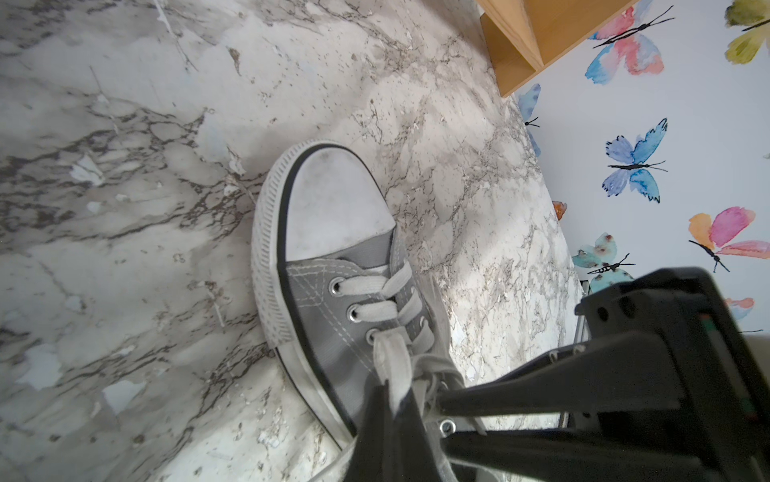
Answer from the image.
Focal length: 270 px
### Would moving the gripper 8.1 centimetres in its pointing direction leave it still before the shoe?
[1] No [2] Yes
1

### Sideways distance, fingertips to the shoe?
[1] left 2.4 centimetres [2] right 2.4 centimetres
1

### Give the up/down error between the gripper's forward axis and the shoe, measured in the wrist camera view.
up 1.1 centimetres

